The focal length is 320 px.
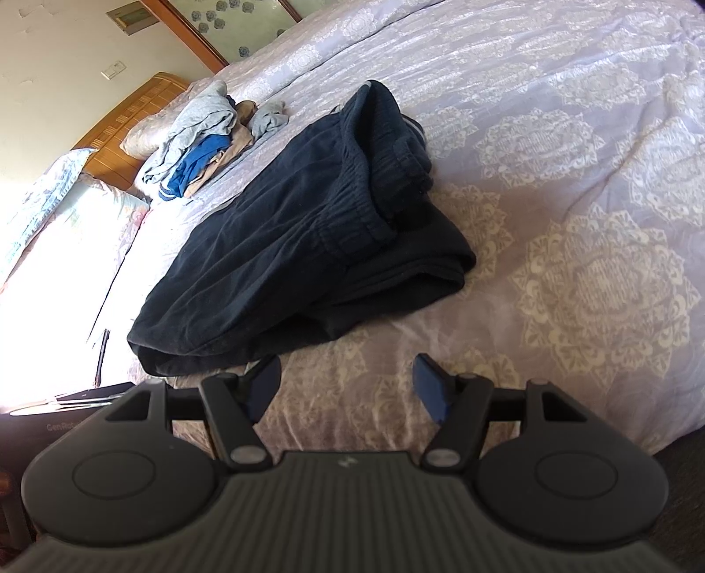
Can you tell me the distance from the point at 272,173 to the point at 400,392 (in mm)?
249

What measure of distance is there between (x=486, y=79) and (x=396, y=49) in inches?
13.05

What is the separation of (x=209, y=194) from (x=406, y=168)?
0.57 m

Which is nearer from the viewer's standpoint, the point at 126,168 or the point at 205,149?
the point at 205,149

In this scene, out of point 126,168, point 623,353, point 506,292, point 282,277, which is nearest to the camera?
point 623,353

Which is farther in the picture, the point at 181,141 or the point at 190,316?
the point at 181,141

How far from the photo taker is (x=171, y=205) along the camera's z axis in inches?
32.37

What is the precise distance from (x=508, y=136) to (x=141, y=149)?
4.870 feet

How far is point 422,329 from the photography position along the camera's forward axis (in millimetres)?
176

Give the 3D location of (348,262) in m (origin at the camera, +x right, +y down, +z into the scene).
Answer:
(0.002, -0.012, 0.187)

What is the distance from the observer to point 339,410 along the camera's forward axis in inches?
6.74

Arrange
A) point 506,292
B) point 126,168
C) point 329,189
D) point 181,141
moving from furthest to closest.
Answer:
point 126,168 > point 181,141 > point 329,189 > point 506,292

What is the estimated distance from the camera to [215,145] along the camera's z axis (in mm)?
569

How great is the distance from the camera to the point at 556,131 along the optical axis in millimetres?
200

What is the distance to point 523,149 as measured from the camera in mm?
209

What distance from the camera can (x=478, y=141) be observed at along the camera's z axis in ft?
0.80

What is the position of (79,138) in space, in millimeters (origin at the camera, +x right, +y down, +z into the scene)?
(-1329, -727, 1128)

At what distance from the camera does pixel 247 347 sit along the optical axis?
0.767 ft

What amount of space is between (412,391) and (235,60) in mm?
2650

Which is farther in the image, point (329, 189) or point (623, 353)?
point (329, 189)

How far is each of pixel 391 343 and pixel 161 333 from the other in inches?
7.75

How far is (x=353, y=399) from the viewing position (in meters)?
0.17

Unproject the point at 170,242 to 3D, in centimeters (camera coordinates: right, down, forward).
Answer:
(-35.6, -8.2, 60.4)
